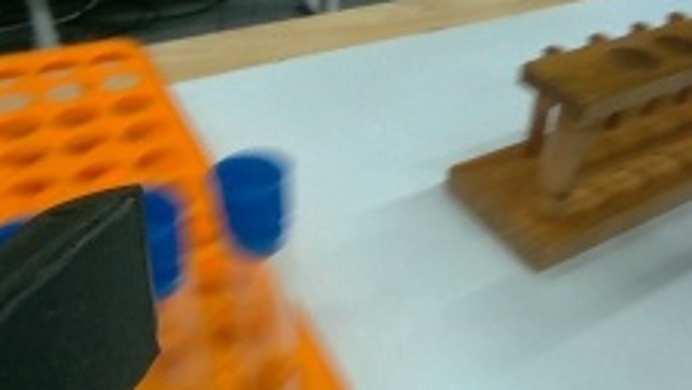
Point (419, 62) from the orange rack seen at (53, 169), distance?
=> 0.253 m
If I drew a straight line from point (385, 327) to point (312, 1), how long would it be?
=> 1.852 m
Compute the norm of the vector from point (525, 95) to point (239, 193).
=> 0.306 m
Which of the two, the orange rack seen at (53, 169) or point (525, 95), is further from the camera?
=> point (525, 95)
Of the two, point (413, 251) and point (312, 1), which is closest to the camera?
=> point (413, 251)
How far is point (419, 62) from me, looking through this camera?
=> 0.435 m
